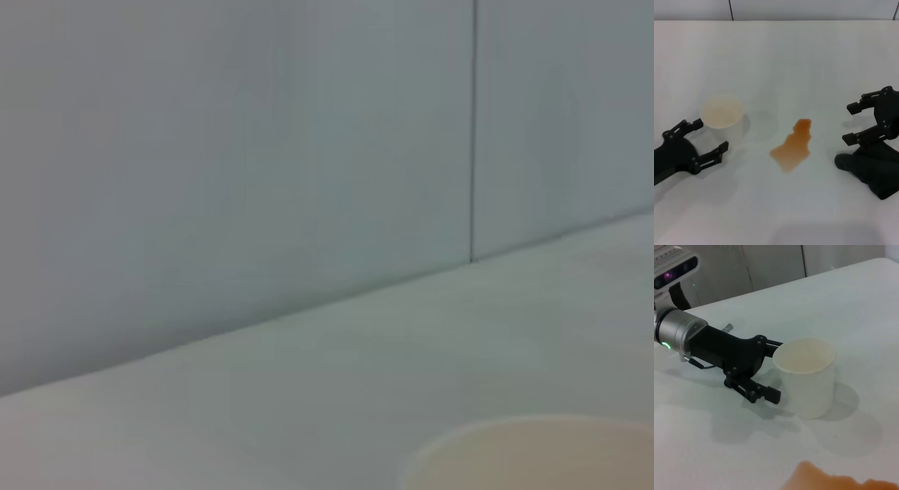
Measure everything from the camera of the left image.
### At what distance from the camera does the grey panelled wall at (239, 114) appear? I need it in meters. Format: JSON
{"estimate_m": 0.547}

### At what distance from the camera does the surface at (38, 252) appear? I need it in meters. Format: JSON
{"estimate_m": 0.485}

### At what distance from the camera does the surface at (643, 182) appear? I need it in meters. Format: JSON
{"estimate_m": 0.826}

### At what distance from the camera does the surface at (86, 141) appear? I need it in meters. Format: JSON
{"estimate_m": 0.492}

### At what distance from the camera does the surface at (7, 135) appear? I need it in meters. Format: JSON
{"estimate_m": 0.466}

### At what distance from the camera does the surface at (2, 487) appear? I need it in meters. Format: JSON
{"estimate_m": 0.374}

